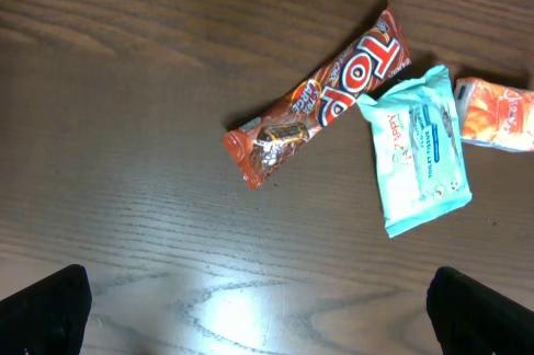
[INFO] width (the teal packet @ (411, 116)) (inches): 2.7
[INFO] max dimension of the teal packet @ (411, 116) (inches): 4.7
